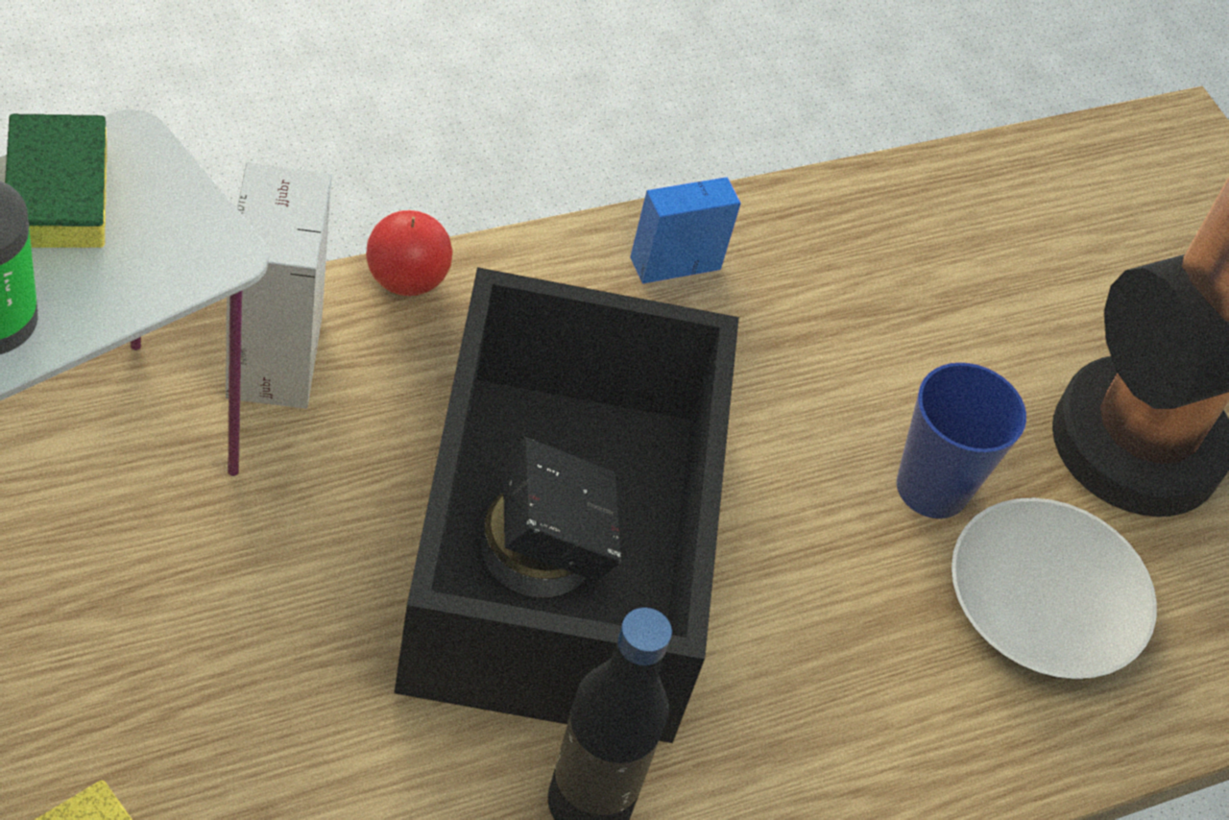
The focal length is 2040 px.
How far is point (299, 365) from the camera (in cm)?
152.2
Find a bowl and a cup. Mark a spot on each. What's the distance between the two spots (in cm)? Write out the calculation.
Bowl: pixel (1054, 588), depth: about 157.0 cm
Cup: pixel (966, 420), depth: about 159.1 cm
Offset in the image plane: about 14.5 cm
Depth offset = 159.1 - 157.0 = 2.1 cm
Straight-line distance = sqrt(offset in the image plane^2 + depth offset^2) = sqrt(14.5^2 + 2.1^2) = 14.7 cm
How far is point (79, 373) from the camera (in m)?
1.55
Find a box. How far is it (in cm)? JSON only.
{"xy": [285, 284], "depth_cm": 144.9}
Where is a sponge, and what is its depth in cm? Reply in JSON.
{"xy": [60, 177], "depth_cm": 131.5}
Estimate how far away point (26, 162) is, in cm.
131.7
